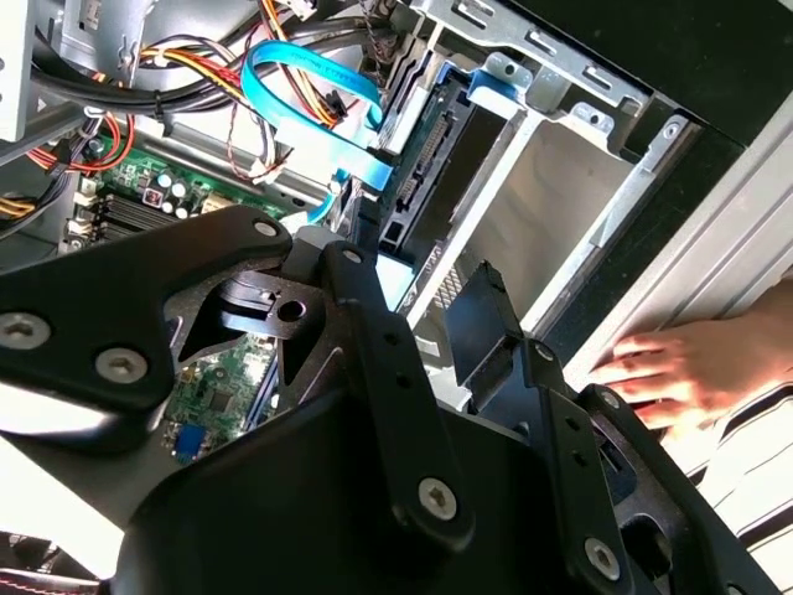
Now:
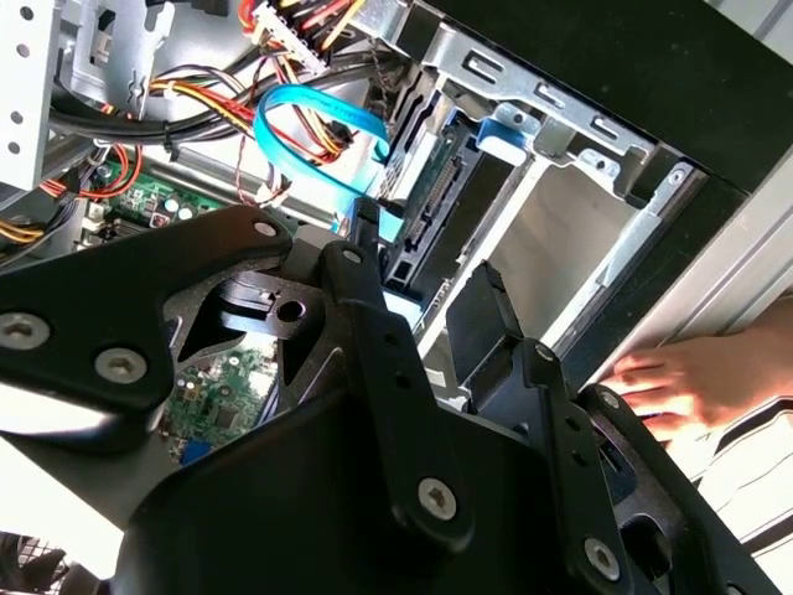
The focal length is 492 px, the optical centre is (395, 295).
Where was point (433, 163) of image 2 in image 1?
[424, 123]
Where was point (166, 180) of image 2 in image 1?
[159, 155]
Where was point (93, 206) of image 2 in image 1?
[85, 181]
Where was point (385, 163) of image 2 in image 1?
[378, 129]
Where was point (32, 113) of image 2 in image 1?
[14, 59]
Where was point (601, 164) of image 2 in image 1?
[594, 118]
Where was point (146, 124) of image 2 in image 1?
[137, 93]
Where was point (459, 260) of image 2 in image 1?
[451, 221]
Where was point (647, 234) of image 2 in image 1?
[642, 191]
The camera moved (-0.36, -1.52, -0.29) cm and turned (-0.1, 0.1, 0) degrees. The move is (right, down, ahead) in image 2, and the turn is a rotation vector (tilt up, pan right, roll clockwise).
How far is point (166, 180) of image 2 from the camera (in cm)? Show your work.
In image 1: (159, 155)
Lens distortion: small
Corrected for the turn = (159, 155) rotated by (0.1, -0.1, 0) degrees = (158, 154)
Parallax in y = 154 - 180 = -26 px
Pixels from centre = 154 - 295 = -141 px
Depth = (focal length × move down - pixels from centre × move ahead) / parallax = (492 × (-1.52) - (-141) × (-0.29)) / (-26) = (-747.84 - 40.89) / (-26) = -788.73 / (-26) = 30.3 cm
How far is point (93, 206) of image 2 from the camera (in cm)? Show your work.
In image 1: (85, 181)
Lens distortion: small
Corrected for the turn = (85, 181) rotated by (0.1, -0.1, 0) degrees = (84, 180)
Parallax in y = 180 - 206 = -26 px
Pixels from centre = 180 - 295 = -115 px
Depth = (focal length × move down - pixels from centre × move ahead) / parallax = (492 × (-1.52) - (-115) × (-0.29)) / (-26) = (-747.84 - 33.35) / (-26) = -781.19 / (-26) = 30.0 cm
